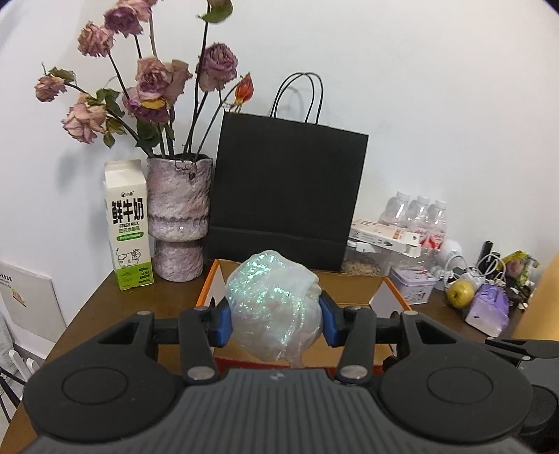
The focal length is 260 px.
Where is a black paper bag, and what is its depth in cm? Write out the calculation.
Location: (286, 183)
Edges: (212, 183), (354, 205)
Size in the image = √((354 − 212)² + (205 − 183)²) = 144 px
Real size ≈ 25.2 cm
Depth = focal length × real size ÷ size in the image = 260 × 25.2 ÷ 144 = 45.5 cm
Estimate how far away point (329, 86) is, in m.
0.480
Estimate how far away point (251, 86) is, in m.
0.287
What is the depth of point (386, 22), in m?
0.420
